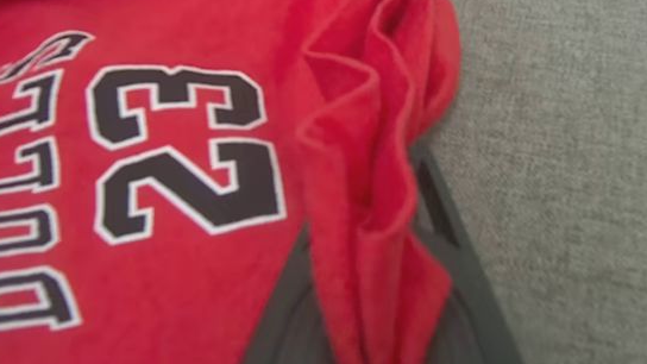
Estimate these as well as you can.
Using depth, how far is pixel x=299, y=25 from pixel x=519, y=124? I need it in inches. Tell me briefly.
roughly 2.0 inches
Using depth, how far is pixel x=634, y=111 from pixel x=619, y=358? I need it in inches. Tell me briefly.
roughly 1.9 inches
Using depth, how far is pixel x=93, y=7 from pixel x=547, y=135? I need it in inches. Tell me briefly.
roughly 3.9 inches
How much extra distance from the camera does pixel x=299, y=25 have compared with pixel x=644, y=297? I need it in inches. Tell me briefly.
It's 1.5 inches deeper.
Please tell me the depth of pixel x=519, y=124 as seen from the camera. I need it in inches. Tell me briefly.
Approximately 4.2 inches.
